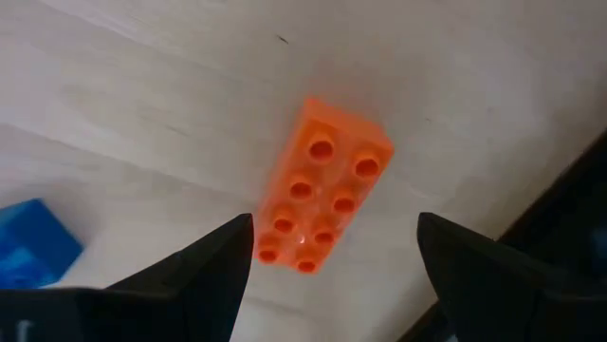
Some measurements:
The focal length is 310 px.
Q1. Viewing this photo upside down, on which side of the blue block at <41, 248> does the small orange studded plastic brick at <336, 157> appear: left or right?
A: left
B: right
A1. A

Q2. If the blue block at <41, 248> and the small orange studded plastic brick at <336, 157> are sorted by x with reverse=False, which ends up last, the blue block at <41, 248> or the small orange studded plastic brick at <336, 157>?
A: the blue block
B: the small orange studded plastic brick
A2. B

